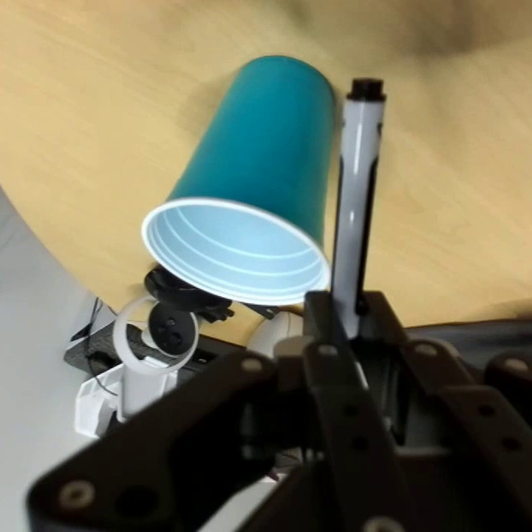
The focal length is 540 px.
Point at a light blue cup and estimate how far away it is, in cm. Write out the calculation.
Pixel: (231, 233)
Opposite edges: (234, 300), (241, 69)
Span in the image = √((241 - 234)² + (300 - 69)²) = 231 px
Real span ≈ 13.3 cm
Distance from the camera = focal length × real span / span in the image = 540 × 13.3 / 231 = 31.1 cm
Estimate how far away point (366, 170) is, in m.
0.146
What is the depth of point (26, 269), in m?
1.854
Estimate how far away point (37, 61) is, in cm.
35.7
